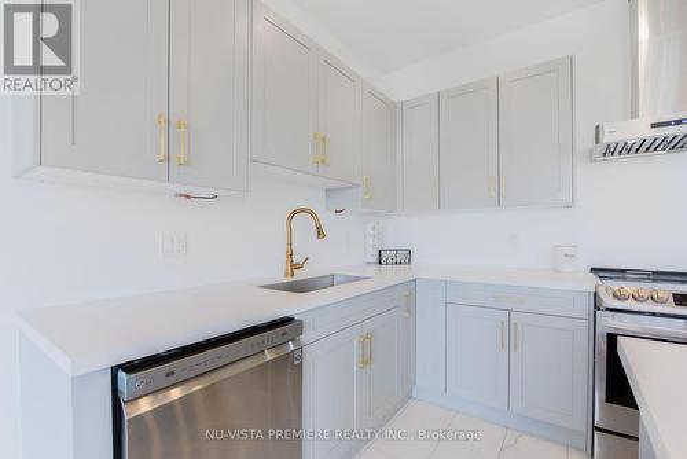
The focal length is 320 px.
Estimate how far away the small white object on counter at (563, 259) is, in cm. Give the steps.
Endpoints: (565, 244), (565, 271)
Actual span ≈ 18.0 cm
Span in pixels = 271 - 244 = 27 px
Depth = focal length · actual span / span in pixels = 320 · 18.0 / 27 = 213.3 cm
